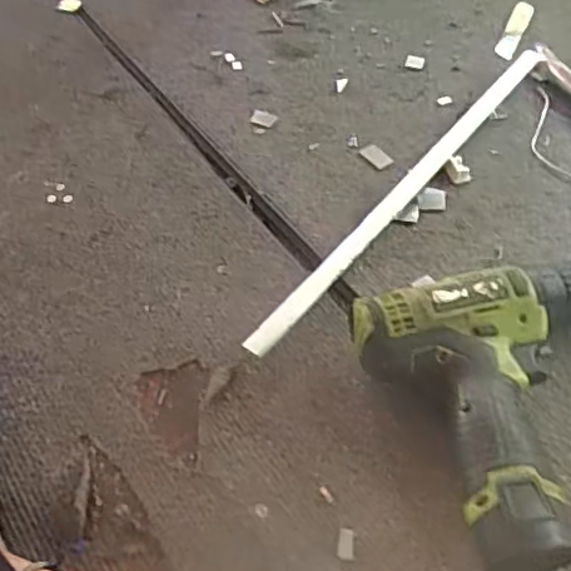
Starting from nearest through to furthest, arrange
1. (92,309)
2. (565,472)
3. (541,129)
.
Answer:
(565,472)
(92,309)
(541,129)

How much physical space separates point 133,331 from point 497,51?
451mm

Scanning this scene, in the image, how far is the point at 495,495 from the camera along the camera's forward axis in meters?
0.364

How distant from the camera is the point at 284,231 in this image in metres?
0.545

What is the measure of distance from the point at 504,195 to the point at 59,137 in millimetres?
374

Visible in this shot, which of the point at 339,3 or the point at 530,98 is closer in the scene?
the point at 530,98

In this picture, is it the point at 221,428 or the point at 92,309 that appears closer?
the point at 221,428

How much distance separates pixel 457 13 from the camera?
0.730 meters

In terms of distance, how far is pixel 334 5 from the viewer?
720mm

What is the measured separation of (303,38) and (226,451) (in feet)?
1.407

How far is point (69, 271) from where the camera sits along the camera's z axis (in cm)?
53.3

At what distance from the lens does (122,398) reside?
1.528 ft

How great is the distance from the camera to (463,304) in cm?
43.3

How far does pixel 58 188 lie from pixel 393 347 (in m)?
0.311

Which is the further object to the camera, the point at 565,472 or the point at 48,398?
the point at 48,398

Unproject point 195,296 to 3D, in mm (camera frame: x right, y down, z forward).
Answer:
(-63, 8, 513)

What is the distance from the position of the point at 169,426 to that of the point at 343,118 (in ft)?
1.021

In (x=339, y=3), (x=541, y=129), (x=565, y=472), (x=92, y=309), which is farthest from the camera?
(x=339, y=3)

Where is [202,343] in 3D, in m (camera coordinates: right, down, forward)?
(-0.056, 0.039, 0.487)

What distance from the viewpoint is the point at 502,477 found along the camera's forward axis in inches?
14.36

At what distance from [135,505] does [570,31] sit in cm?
63.1

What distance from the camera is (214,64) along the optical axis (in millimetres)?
668

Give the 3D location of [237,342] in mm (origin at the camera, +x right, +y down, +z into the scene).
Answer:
(-32, 39, 484)
